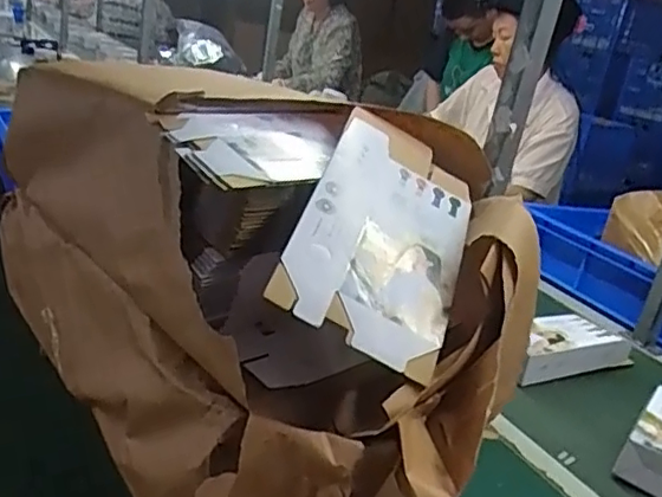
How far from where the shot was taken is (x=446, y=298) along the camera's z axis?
1.906ft

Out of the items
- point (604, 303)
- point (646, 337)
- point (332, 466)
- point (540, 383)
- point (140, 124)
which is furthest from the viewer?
point (604, 303)

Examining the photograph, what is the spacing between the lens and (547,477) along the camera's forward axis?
742 millimetres

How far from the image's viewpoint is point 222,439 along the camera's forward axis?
51.6 cm

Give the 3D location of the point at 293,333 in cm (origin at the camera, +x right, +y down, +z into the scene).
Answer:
(-3.5, 7.9, 63.4)

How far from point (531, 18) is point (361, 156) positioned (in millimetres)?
276

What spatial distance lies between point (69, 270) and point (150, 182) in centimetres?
17.8

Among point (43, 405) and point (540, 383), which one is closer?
point (540, 383)

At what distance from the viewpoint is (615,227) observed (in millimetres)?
1234

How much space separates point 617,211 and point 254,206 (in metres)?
0.881

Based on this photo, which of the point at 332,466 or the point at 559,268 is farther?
the point at 559,268

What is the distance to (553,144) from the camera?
1699mm

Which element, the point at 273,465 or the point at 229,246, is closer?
the point at 273,465

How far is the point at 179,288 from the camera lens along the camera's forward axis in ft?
1.852

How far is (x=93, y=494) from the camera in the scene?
164.1 centimetres

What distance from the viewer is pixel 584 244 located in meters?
1.248

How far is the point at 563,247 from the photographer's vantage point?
4.144 feet

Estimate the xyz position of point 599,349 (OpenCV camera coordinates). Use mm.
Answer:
(394, 148, 997)

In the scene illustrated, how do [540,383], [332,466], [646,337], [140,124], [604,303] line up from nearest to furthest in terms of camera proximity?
1. [332,466]
2. [140,124]
3. [540,383]
4. [646,337]
5. [604,303]

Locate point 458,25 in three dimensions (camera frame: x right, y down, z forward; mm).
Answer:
(412, -723, 2208)

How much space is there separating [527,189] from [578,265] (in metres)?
0.492

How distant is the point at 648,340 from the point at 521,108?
52.7 centimetres

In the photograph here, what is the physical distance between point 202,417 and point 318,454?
119 millimetres
